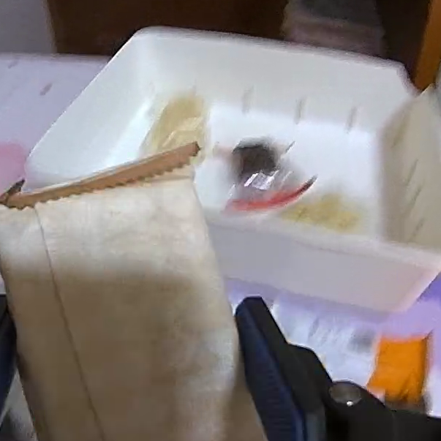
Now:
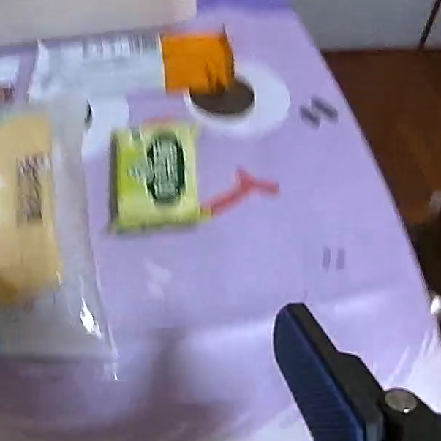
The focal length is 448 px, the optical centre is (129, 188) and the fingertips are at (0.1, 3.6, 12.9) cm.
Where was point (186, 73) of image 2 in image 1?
[388, 380]
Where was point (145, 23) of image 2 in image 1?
[371, 306]
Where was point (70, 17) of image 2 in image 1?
[308, 286]
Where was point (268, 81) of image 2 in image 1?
out of view
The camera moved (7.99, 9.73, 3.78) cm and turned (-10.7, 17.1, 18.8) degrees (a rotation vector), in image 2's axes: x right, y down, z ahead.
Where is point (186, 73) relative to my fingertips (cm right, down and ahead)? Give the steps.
Same point in image 1: (388, 380)
Lens distortion: too large to triangulate
Depth ~ 26.2 cm
Right of the camera ~ 3.4 cm
Down from the camera ~ -6.9 cm
Offset = (right, down, depth) - fingertips = (3.4, -6.9, 26.2) - (0.1, 3.6, 12.9) = (3.3, -10.5, 13.3) cm
If I closed now, would that point be between the fingertips? no
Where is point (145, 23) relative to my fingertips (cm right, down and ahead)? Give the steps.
Same point in image 1: (371, 306)
Lens distortion: too large to triangulate
Depth ~ 29.2 cm
Right of the camera ~ 1.1 cm
Down from the camera ~ -11.3 cm
Offset = (right, down, depth) - fingertips = (1.1, -11.3, 29.2) - (0.1, 3.6, 12.9) = (1.0, -14.9, 16.3) cm
If I closed now, would that point be between the fingertips? no
